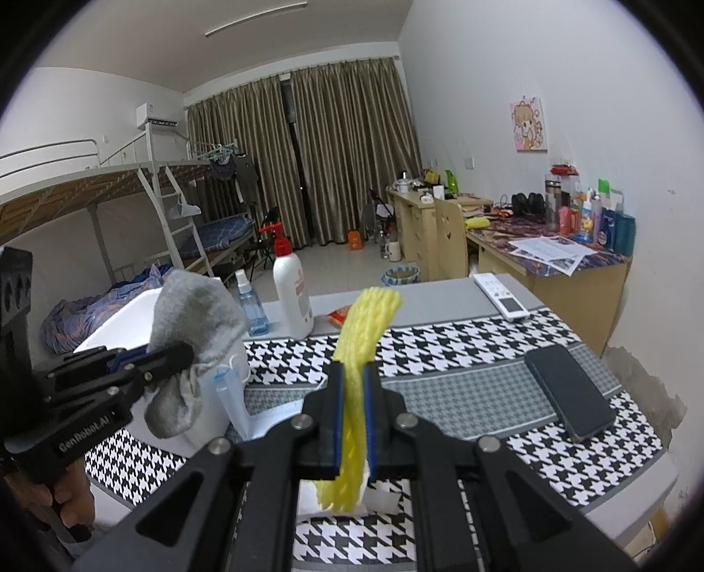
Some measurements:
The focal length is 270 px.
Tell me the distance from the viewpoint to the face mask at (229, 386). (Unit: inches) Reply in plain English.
From the lens, the face mask at (229, 386) is about 10.3 in away.
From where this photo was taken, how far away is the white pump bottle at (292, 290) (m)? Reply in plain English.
The white pump bottle at (292, 290) has a depth from the camera of 0.428 m.
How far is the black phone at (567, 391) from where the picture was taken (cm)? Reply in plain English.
The range from the camera to the black phone at (567, 391) is 24.1 cm.
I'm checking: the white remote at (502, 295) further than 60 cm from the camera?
nope
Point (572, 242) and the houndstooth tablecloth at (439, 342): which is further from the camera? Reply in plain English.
When point (572, 242) and the houndstooth tablecloth at (439, 342) are compared by camera distance, the farther is point (572, 242).
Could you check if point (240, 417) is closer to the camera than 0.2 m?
nope
